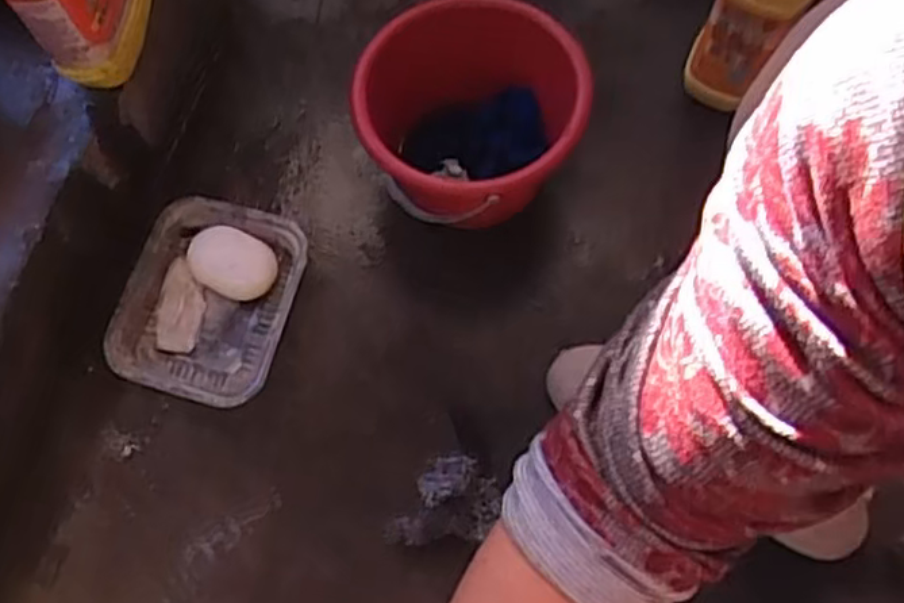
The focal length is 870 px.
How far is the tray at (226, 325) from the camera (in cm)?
79.6
